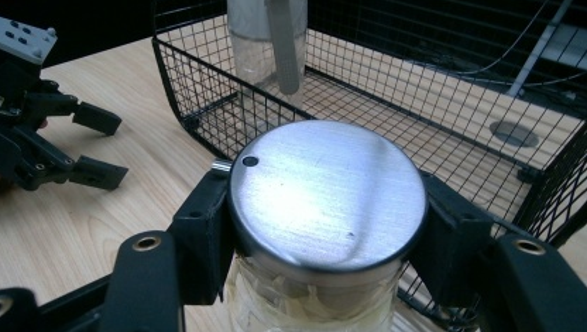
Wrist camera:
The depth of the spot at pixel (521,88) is 157.9 cm.
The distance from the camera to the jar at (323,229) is 6.2 cm.
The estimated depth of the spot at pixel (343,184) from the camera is 7.0 cm.
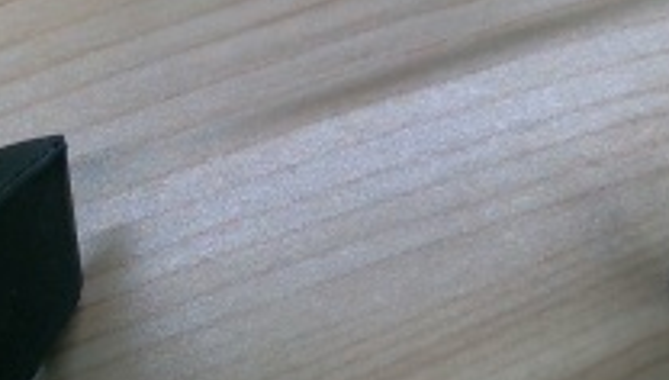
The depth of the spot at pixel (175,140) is 11.0 cm.
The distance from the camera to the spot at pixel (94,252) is 10.3 cm.
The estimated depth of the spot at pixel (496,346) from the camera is 10.0 cm.
